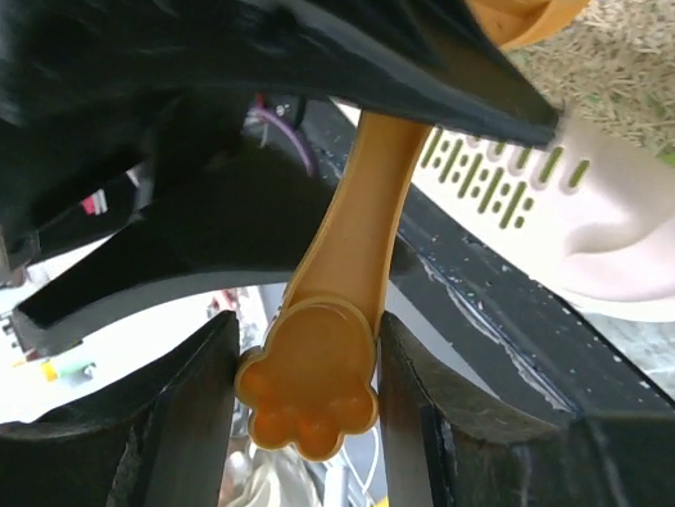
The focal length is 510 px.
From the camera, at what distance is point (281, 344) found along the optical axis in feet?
0.43

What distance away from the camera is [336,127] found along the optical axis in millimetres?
454

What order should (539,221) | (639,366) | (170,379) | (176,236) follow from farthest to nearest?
(639,366) > (539,221) > (176,236) > (170,379)

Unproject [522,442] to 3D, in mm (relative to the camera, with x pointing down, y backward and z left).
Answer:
(16, -43, -16)

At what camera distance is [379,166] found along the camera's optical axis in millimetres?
137

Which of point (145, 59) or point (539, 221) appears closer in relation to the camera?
point (145, 59)

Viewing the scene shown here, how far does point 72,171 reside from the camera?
4.48 inches

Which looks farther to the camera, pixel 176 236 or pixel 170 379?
pixel 176 236

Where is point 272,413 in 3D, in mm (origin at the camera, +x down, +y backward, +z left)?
(41, -129, 17)

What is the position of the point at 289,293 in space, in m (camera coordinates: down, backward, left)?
(0.011, -0.134, 0.013)

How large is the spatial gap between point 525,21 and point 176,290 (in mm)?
121

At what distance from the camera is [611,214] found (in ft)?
0.64

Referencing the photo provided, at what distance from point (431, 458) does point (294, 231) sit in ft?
0.32

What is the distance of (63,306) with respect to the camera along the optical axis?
4.89 inches

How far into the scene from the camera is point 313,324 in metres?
0.13

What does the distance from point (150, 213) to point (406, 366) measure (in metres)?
0.09

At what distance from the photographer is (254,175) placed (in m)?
0.17

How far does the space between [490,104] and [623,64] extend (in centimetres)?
18.3

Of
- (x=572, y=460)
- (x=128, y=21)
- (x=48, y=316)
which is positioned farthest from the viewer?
(x=48, y=316)

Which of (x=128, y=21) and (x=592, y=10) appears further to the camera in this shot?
(x=592, y=10)

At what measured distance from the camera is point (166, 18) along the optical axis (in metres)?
0.07

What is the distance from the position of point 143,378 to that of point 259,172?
94mm

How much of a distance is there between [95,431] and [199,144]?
4.38 inches
